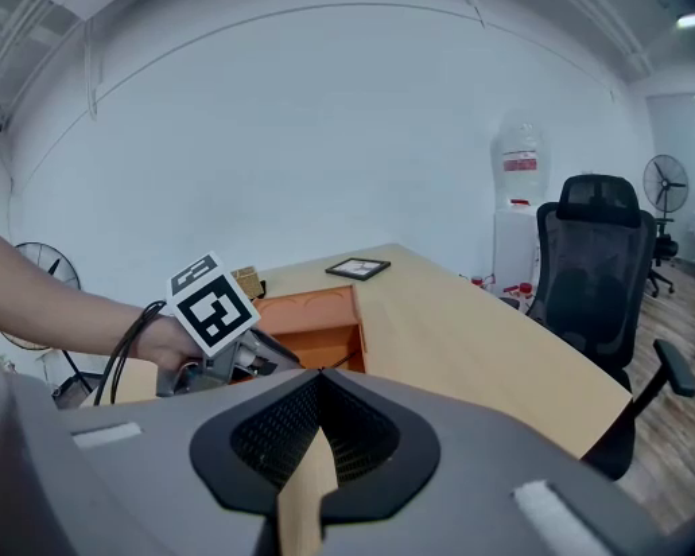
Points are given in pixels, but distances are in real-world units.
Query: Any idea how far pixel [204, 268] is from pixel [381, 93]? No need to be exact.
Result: 109 centimeters
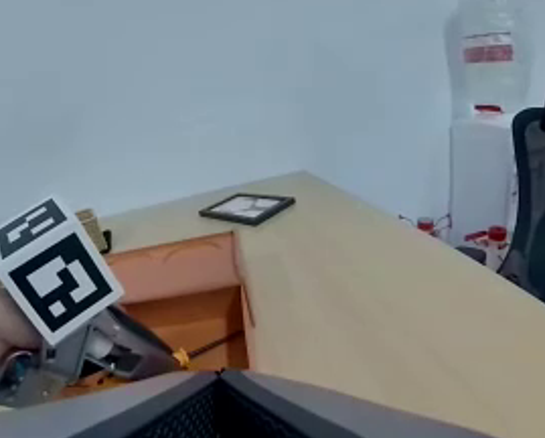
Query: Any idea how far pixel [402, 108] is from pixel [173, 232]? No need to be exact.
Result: 91 centimeters
